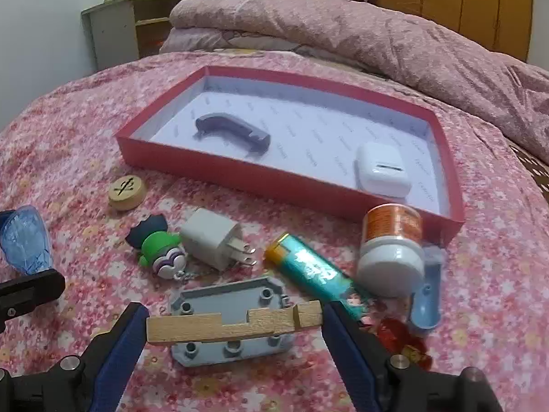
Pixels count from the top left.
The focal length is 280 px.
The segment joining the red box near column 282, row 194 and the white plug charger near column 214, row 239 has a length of 66 millimeters.
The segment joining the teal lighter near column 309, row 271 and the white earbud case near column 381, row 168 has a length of 103 millimeters.
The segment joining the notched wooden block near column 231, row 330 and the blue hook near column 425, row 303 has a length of 122 millimeters.
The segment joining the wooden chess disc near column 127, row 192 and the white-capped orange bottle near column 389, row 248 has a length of 184 millimeters.
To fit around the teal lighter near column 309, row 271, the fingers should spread 22 millimeters.
